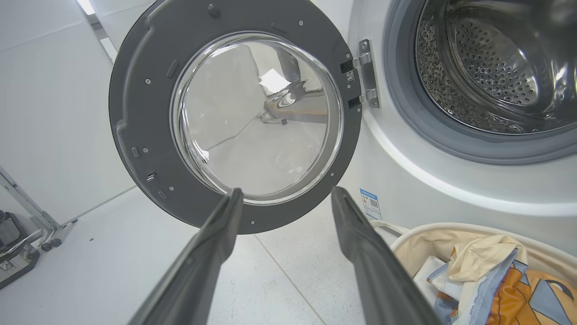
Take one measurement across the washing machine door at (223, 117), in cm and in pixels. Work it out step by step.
Real span ≈ 49.8 cm
Endpoints: (109, 117), (361, 117)
Span in pixels = 361 − 109 = 252 px
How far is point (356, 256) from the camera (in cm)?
8.0
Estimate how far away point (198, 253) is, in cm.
7.7
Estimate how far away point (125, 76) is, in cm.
34.5
